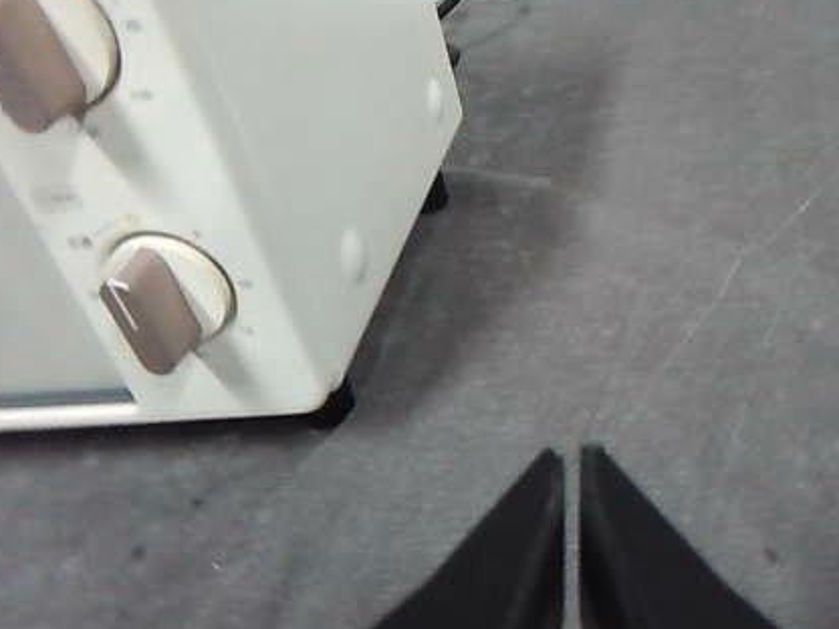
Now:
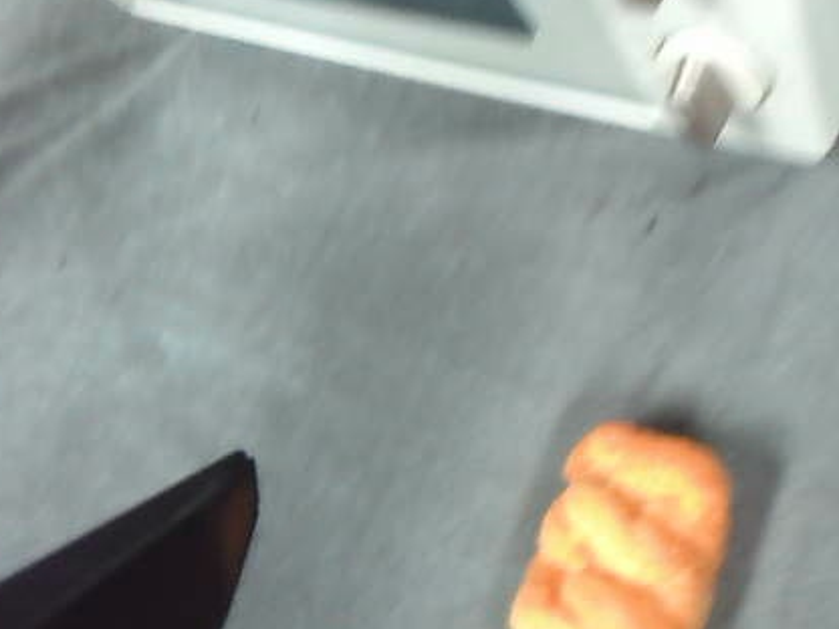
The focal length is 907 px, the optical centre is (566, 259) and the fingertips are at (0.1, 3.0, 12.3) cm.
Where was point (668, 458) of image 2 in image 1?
out of view
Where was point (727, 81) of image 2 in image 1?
[169, 275]
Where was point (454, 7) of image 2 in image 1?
out of view
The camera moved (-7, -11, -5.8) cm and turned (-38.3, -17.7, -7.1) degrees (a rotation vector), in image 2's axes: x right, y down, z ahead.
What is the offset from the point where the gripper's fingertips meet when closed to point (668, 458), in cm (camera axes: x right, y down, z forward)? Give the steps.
Same point in image 1: out of view, so can't triangulate
Depth by eye ≈ 28.9 cm
Right of the camera = (x - centre x) × depth / focal length = (668 - 566) × 28.9 / 907 = 3.3 cm
Down from the camera = (y - centre y) × depth / focal length = (458 - 259) × 28.9 / 907 = 6.3 cm
From the fingertips = (right, down, depth) - fingertips = (3.3, 6.3, 28.9) - (0.1, 3.0, 12.3) = (3.2, 3.3, 16.6) cm
Between the fingers? no
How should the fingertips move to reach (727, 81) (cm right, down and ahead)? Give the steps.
Same point in image 1: (169, 275)
Lens distortion: small
Without the rotation = (169, 275) rotated by (38.3, 17.7, 7.1) degrees = (466, -448)
Disparity in y = -448 - 81 = -529 px
Pixels from centre = -448 - 259 = -707 px
Depth = (focal length × move down - pixels from centre × move ahead) / disparity = (907 × (-11) - (-707) × (-5.8)) / (-529) = (-9977 - 4100.6) / (-529) = -14077.6 / (-529) = 26.6 cm
Right of the camera = (x - centre x) × depth / focal length = (727 - 566) × 26.6 / 907 = 4.7 cm
Down from the camera = (y - centre y) × depth / focal length = (81 - 259) × 26.6 / 907 = -5.2 cm
From the fingertips = (right, down, depth) - fingertips = (4.7, -5.2, 26.6) - (0.1, 3.0, 12.3) = (4.6, -8.2, 14.3) cm
Between the fingers? no
